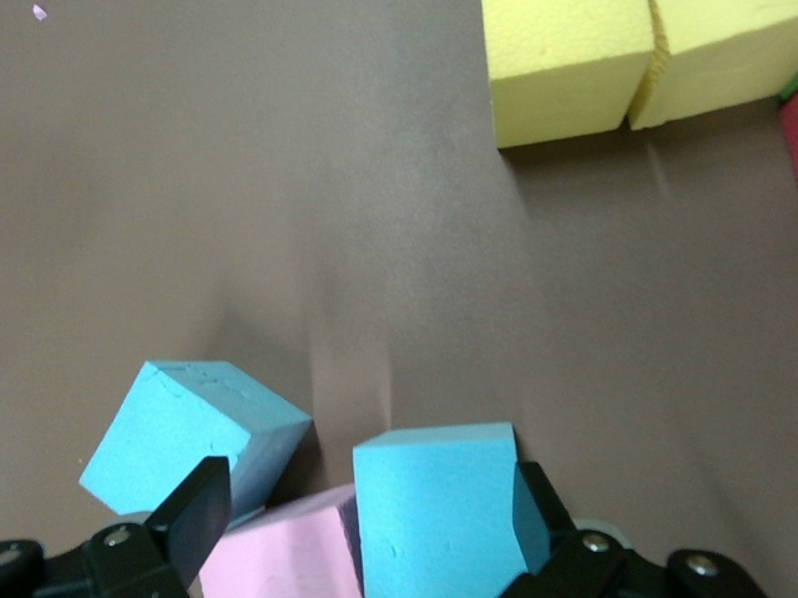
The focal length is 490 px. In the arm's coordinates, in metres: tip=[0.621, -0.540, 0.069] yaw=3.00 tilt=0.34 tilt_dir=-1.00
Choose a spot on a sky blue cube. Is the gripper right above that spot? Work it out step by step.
Sky blue cube: pixel (437, 506)
Going straight down, the gripper lands at: (381, 480)
Error right in the image ~ 0.021 m
Error up in the image ~ -0.009 m
Image right, in the arm's axes = (cos(yaw), sin(yaw)) = (cos(3.00), sin(3.00)) = (-0.990, 0.141)
Image up, in the arm's axes = (-sin(yaw), cos(yaw)) = (-0.141, -0.990)
Move = error right * image right + error up * image up = 0.021 * (-0.990, 0.141) + (-0.009) * (-0.141, -0.990) = (-0.020, 0.012) m
New position = tip + move = (0.621, -0.540) + (-0.020, 0.012) = (0.601, -0.528) m
Distance to move = sqrt((-0.020)**2 + 0.012**2) = 0.023 m
Lined up (within 0.02 m)? 0.023 >= 0.02, so no
